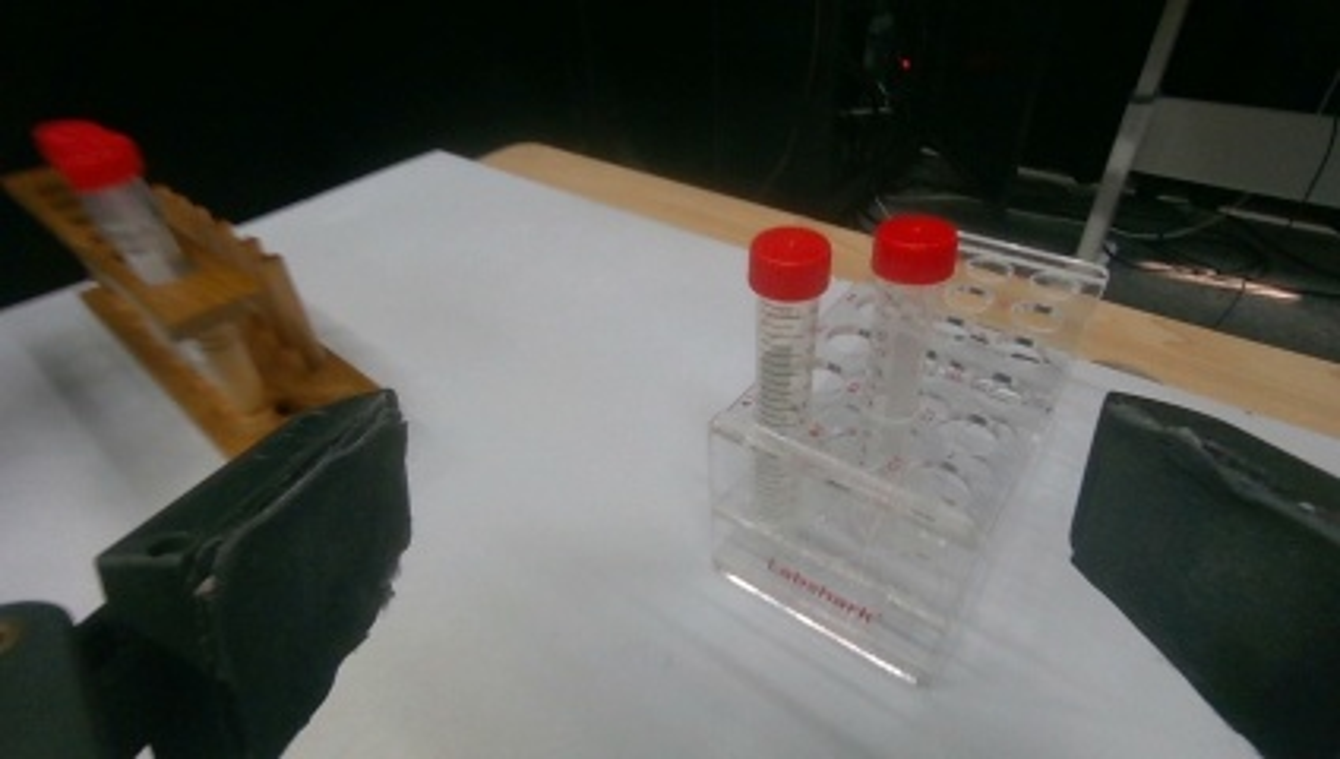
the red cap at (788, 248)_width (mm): 19
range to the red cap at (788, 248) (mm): 171
